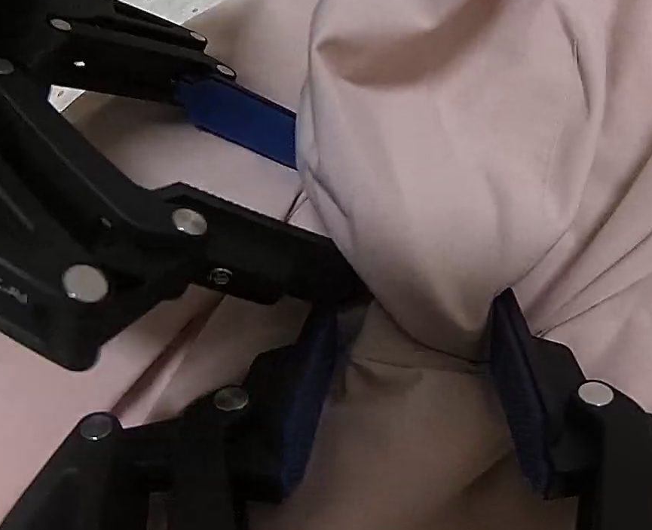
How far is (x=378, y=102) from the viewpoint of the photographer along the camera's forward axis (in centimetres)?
10.3

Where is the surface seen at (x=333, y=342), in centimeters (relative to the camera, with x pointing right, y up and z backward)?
(0.1, -1.8, -10.8)

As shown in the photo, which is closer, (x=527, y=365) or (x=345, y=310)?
(x=527, y=365)

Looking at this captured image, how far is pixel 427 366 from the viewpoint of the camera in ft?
0.353

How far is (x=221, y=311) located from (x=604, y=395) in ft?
0.299

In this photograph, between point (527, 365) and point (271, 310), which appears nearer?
point (527, 365)

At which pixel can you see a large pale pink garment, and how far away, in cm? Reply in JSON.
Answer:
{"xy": [564, 105], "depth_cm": 9.9}

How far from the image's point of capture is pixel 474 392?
0.103 meters

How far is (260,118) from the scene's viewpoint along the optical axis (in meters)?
0.143

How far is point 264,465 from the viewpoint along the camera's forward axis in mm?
71

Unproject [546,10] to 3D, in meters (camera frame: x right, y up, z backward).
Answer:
(0.061, 0.072, -0.106)

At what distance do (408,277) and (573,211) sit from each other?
0.041 metres

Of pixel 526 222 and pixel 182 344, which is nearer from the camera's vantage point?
pixel 526 222

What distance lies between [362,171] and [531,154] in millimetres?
39

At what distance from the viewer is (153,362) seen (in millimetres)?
115

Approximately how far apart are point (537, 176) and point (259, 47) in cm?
12.2

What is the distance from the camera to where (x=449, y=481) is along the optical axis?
96mm

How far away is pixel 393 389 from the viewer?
0.106m
